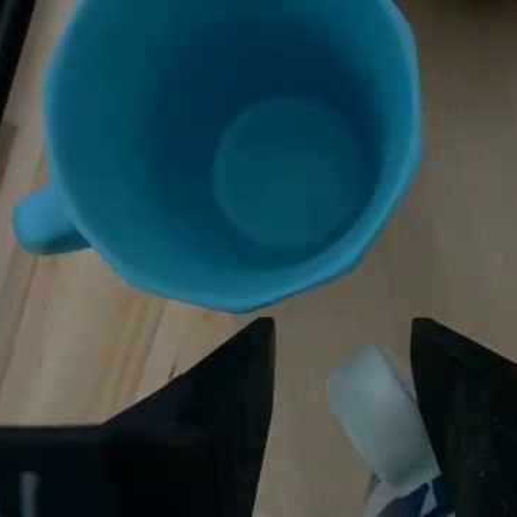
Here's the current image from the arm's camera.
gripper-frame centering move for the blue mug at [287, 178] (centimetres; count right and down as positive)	(-1.9, -2.4)
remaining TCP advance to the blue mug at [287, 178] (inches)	3.3
